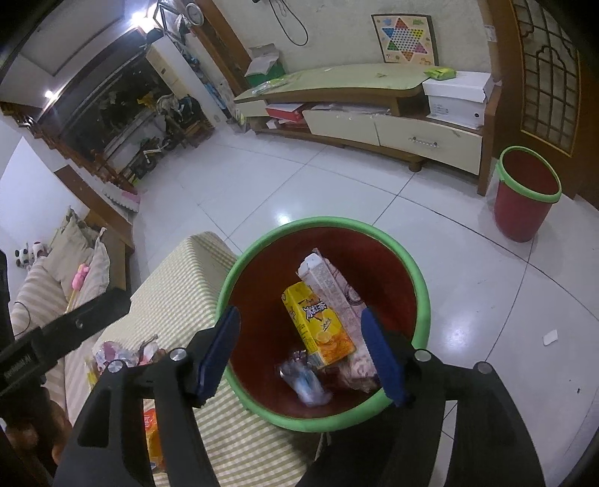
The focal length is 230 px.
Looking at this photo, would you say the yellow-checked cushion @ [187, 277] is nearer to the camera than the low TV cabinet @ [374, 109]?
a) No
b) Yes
b)

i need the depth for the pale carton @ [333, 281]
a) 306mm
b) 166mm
a)

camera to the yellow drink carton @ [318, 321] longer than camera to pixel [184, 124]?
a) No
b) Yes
a)

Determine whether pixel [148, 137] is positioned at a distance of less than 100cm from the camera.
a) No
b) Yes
a)

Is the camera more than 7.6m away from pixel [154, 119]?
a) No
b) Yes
a)

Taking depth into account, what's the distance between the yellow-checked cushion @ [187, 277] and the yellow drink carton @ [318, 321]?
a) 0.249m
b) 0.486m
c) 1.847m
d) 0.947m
a)

